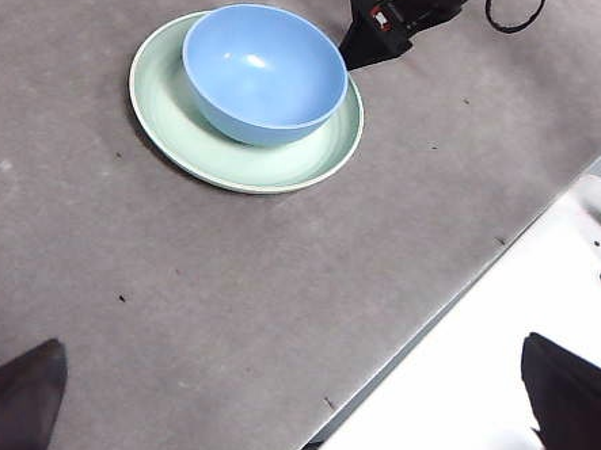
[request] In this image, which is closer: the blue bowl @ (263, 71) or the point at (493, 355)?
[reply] point at (493, 355)
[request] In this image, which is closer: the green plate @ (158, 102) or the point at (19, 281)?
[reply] point at (19, 281)
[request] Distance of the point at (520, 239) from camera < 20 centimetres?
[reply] no
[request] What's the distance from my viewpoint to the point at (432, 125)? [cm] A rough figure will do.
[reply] 59
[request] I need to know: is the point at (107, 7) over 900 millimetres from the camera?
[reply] no
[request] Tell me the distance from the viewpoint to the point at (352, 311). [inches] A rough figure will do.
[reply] 18
